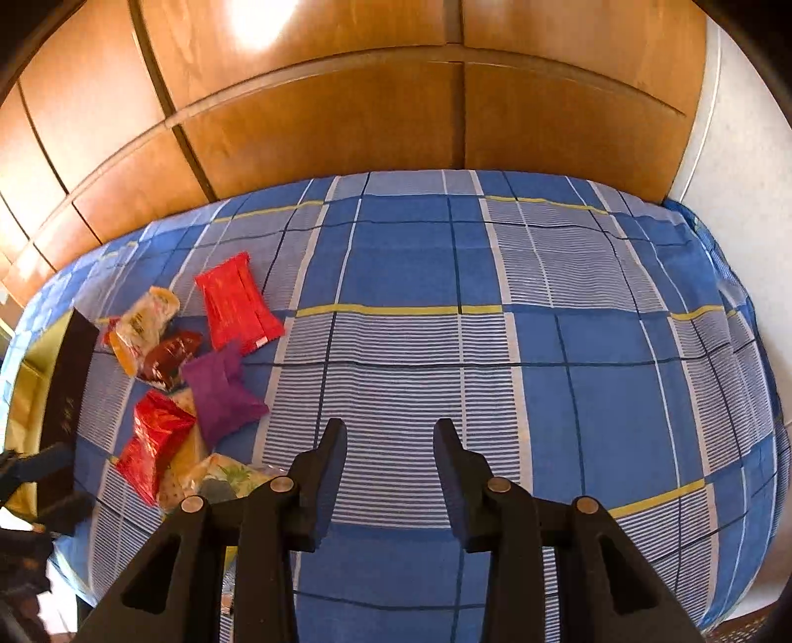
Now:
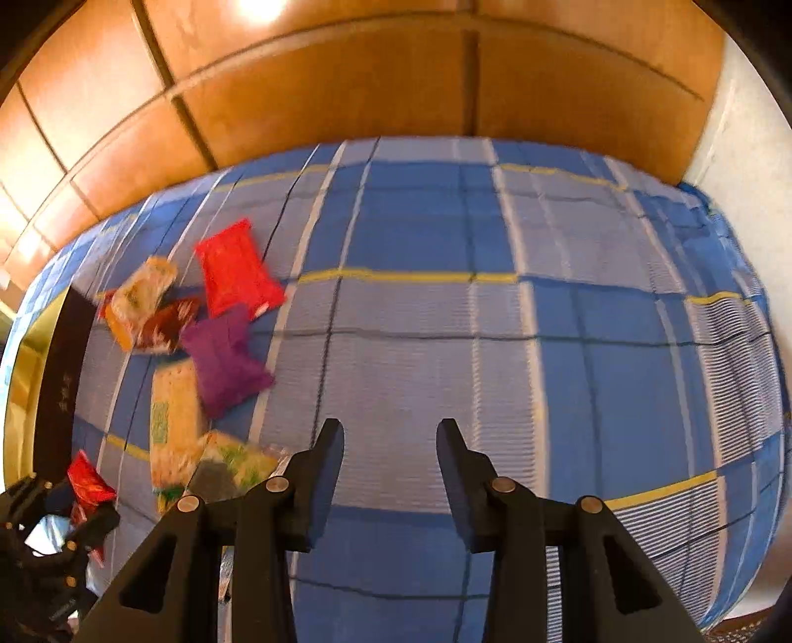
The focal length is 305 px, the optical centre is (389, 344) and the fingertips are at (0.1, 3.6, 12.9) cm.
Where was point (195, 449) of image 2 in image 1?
[198, 470]
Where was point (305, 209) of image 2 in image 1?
[301, 243]
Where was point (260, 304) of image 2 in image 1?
[260, 337]
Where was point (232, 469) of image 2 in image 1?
[234, 486]
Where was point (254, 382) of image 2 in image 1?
[254, 412]
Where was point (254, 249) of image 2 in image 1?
[253, 282]
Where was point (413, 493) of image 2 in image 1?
[407, 512]
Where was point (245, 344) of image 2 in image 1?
[245, 376]
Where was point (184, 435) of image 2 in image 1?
[186, 459]
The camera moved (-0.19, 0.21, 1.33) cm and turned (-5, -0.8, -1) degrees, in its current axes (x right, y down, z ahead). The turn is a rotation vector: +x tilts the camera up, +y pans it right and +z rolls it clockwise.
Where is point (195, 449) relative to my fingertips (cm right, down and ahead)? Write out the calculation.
Match in image 1: (198, 470)
Lens distortion: too large to triangulate
Estimated depth ~ 15.3 cm
Right of the camera ~ -12.0 cm
Down from the camera ~ 6.5 cm
From the fingertips = (right, down, depth) - fingertips = (-12.0, 6.5, 15.3) - (0.1, 3.6, 12.9) = (-12.1, 2.9, 2.4) cm
If I closed now, would that point be between the fingertips? no
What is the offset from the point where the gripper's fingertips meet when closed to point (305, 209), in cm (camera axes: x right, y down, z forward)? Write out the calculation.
Match in image 1: (301, 243)
Lens distortion: too large to triangulate
Estimated depth ~ 26.0 cm
Right of the camera ~ -7.9 cm
Down from the camera ~ -12.8 cm
From the fingertips = (right, down, depth) - fingertips = (-7.9, -12.8, 26.0) - (0.1, 3.6, 12.9) = (-8.0, -16.4, 13.1) cm
If I closed now, would that point be between the fingertips? no
